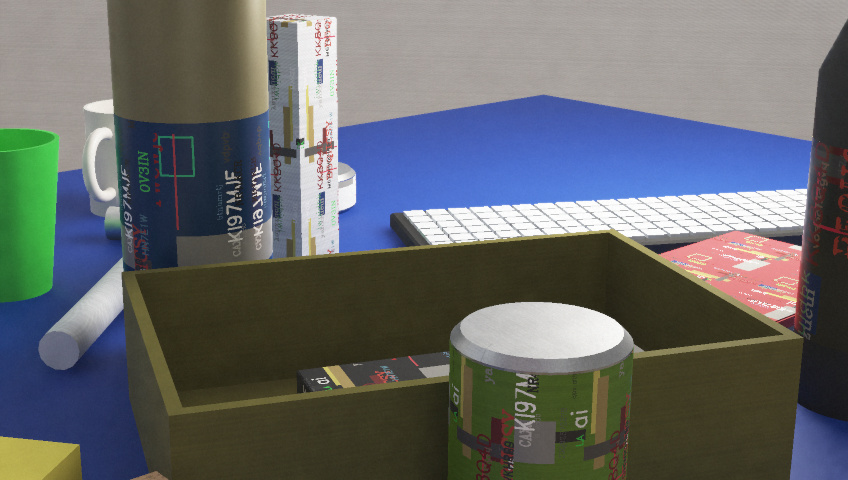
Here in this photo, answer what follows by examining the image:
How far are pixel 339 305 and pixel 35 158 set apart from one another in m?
0.258

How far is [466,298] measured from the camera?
75.2 centimetres

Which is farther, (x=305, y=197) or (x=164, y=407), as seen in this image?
(x=305, y=197)

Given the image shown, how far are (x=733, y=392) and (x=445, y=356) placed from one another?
0.505ft

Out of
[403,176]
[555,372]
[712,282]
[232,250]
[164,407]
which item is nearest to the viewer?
[555,372]

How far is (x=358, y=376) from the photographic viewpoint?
2.091ft

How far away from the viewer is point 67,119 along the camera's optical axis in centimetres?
385.3

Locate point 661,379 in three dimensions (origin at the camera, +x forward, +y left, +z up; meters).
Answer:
(0.577, -0.110, -0.064)

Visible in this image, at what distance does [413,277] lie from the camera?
737mm

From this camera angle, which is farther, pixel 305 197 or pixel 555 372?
pixel 305 197

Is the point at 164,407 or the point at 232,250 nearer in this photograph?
the point at 164,407

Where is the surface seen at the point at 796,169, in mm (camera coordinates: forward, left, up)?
(1277, -381, 72)

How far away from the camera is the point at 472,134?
1437mm

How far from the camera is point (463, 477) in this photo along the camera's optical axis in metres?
0.502

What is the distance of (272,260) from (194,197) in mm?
57

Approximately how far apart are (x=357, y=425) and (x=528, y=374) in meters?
0.096

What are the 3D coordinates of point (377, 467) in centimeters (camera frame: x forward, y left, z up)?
(54.2, 2.0, -9.9)

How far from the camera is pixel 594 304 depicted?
781 millimetres

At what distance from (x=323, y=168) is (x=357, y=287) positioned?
0.177 meters

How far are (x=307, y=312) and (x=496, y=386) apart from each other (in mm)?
262

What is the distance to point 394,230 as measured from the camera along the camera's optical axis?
40.76 inches

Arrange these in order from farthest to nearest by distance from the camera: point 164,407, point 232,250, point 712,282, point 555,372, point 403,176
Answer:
1. point 403,176
2. point 712,282
3. point 232,250
4. point 164,407
5. point 555,372

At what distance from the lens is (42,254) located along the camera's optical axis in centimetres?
87.0
